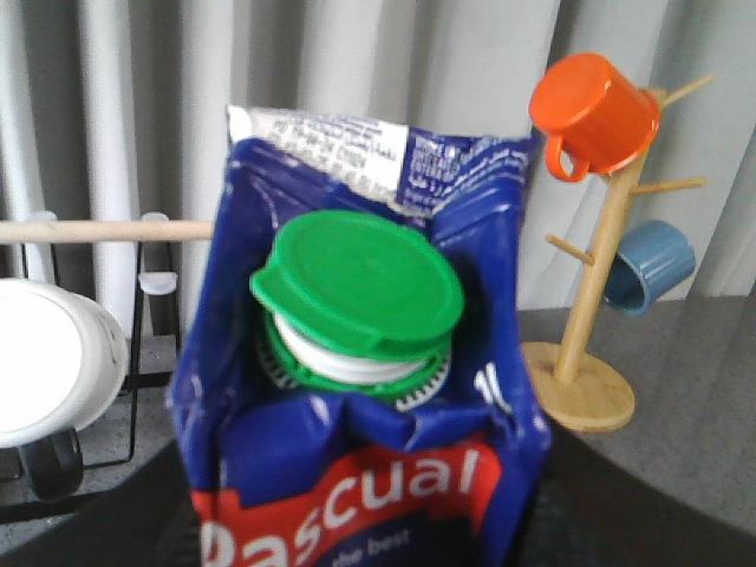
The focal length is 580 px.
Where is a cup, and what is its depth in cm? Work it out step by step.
Pixel: (597, 118)
Edge pixels: (577, 54), (614, 170)
Apparent size = √((614 − 577)² + (170 − 54)²) = 122 px
Physical size ≈ 8.8 cm
Depth = focal length × physical size ÷ apparent size = 580 × 8.8 ÷ 122 = 41.8 cm
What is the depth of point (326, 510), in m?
0.079
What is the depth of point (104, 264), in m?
0.528
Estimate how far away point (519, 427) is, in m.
0.076
